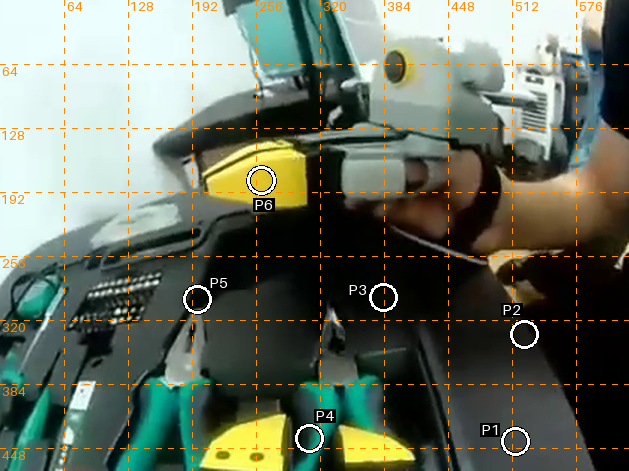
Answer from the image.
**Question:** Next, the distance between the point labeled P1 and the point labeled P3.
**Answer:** It comes to 102 millimeters.

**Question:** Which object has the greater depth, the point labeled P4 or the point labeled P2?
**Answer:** The point labeled P2 sits farther back.

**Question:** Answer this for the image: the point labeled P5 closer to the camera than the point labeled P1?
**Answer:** no

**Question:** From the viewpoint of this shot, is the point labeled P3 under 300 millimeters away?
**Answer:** yes

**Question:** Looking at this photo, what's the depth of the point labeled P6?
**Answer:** Roughly 154 millimeters.

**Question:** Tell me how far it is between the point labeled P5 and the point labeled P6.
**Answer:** That's roughly 92 millimeters.

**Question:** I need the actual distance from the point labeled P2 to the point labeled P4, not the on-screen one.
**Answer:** 129 millimeters or so.

